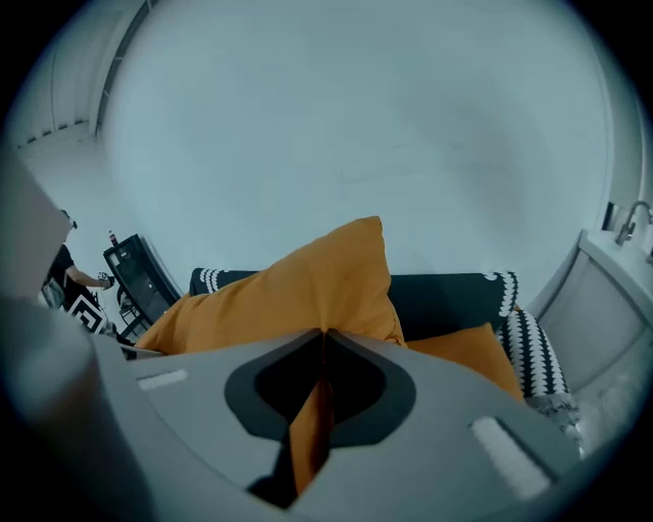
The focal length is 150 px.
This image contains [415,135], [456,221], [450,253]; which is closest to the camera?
[415,135]

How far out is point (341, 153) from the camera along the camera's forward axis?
0.33m

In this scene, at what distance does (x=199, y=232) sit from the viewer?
641mm

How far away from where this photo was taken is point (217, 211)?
53.6cm

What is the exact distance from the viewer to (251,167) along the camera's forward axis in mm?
407

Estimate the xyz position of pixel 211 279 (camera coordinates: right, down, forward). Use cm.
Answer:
(-60.7, 12.4, 69.2)

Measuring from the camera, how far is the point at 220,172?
17.39 inches

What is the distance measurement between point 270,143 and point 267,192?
144 millimetres

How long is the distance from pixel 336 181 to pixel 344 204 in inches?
2.45

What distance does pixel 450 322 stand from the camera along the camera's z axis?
0.37 metres

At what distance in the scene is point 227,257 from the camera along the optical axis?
661 millimetres

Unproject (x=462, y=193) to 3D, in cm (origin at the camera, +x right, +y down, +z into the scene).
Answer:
(33.2, -15.5, 29.1)

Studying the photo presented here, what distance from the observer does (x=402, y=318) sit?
419mm

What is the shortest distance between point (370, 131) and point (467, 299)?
1.704ft

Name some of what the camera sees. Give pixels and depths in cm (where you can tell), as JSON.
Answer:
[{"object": "orange cushion", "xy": [297, 291]}, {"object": "dark backrest", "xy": [449, 297], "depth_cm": 37.2}]

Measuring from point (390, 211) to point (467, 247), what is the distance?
0.26 m

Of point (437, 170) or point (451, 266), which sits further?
point (451, 266)
